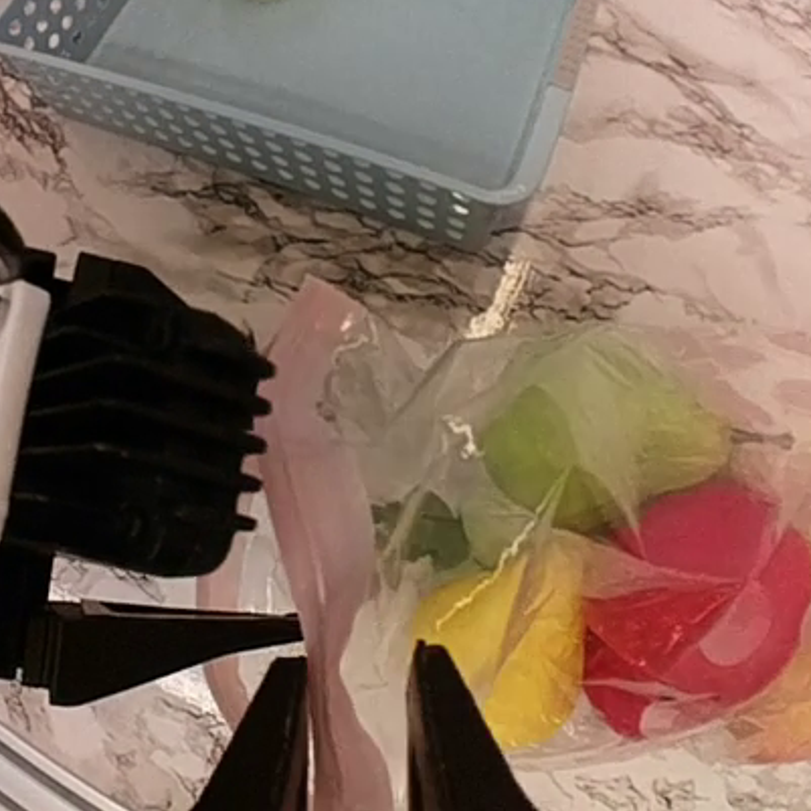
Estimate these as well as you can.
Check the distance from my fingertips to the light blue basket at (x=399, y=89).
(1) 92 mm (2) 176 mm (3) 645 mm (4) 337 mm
(4)
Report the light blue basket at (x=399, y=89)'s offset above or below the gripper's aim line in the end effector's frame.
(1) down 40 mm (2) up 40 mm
(2)
